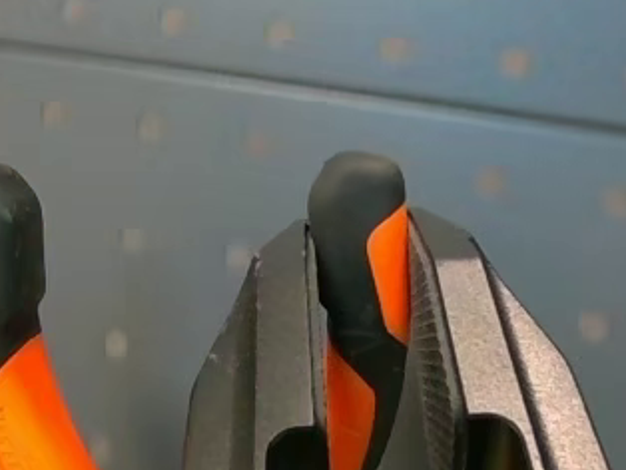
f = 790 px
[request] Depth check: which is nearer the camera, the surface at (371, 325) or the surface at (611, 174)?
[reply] the surface at (371, 325)
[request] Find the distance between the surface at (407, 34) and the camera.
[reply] 16.1 cm
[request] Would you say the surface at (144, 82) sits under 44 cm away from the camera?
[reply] yes
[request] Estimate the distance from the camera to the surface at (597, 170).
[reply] 15.4 cm
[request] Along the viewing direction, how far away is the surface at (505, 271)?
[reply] 15.9 cm
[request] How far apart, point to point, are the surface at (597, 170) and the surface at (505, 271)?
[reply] 2.7 cm
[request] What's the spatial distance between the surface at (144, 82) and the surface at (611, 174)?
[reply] 10.2 cm
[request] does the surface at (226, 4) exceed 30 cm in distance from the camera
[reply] no
